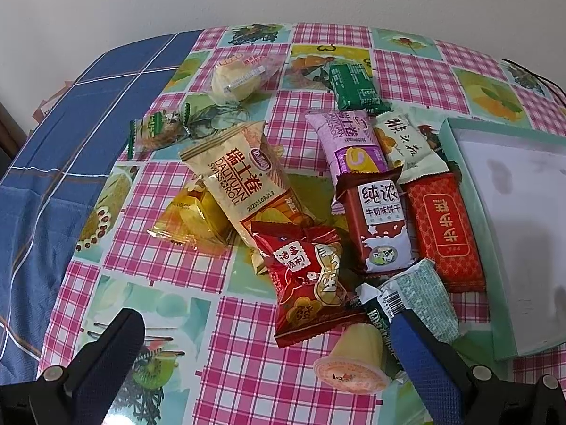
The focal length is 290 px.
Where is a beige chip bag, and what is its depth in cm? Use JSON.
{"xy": [242, 173], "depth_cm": 19.0}
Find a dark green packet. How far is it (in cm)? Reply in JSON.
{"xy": [355, 92], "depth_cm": 27.2}
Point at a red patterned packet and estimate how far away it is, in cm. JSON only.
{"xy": [441, 220], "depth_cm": 20.8}
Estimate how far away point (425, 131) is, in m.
0.270
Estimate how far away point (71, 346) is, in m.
0.201
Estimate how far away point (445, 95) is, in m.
0.289
